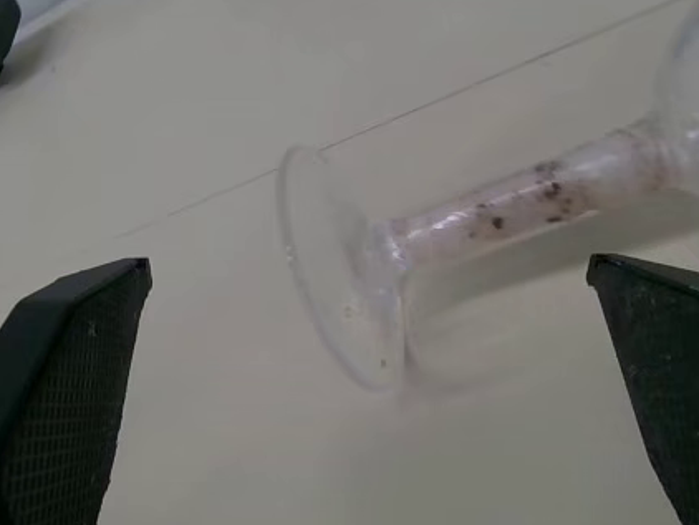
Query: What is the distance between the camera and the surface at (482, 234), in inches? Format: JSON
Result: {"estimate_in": 6.8}
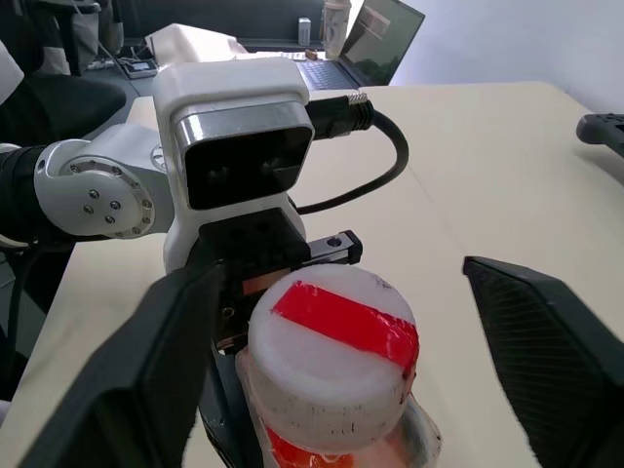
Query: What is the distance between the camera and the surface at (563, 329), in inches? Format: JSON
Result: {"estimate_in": 2.6}
